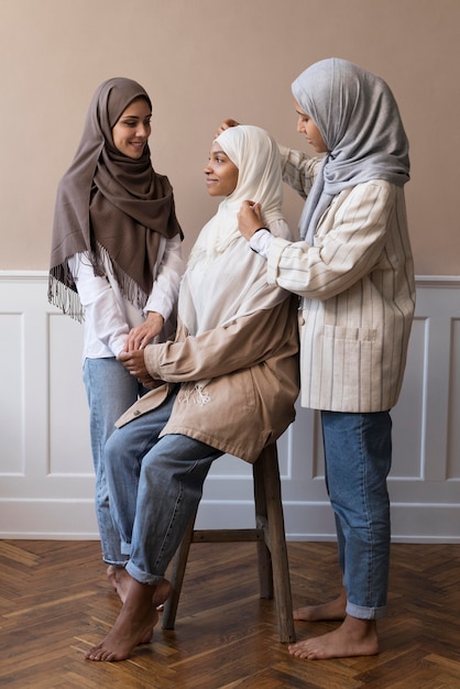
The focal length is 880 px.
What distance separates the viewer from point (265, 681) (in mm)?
2154

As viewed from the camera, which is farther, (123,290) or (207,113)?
(207,113)

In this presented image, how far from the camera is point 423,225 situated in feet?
10.5

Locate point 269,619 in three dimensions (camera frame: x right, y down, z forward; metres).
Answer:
(0.11, 0.79, 2.54)

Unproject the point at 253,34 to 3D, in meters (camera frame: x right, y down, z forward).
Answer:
(0.08, -1.10, 3.12)

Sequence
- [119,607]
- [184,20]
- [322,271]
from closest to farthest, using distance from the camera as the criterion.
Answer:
[322,271] < [119,607] < [184,20]

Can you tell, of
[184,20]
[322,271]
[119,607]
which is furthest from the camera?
[184,20]

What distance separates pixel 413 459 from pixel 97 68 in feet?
6.01

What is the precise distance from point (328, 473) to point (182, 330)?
55cm

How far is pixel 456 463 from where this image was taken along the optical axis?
10.8 feet

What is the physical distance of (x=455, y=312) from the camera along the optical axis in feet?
10.5

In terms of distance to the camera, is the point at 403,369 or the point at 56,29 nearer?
the point at 403,369

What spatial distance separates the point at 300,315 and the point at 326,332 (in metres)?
0.11

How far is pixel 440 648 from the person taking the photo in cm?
236

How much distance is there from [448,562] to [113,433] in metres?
1.35

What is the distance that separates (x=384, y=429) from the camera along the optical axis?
227 cm

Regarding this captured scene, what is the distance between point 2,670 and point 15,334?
136cm

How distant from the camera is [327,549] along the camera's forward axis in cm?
319

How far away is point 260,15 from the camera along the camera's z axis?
312cm

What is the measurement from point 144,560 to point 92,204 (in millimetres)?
1047

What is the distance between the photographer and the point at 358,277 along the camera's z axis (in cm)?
214

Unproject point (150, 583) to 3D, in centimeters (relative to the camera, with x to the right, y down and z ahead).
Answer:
(-20, 60, 221)

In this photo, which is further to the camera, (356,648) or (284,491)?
(284,491)
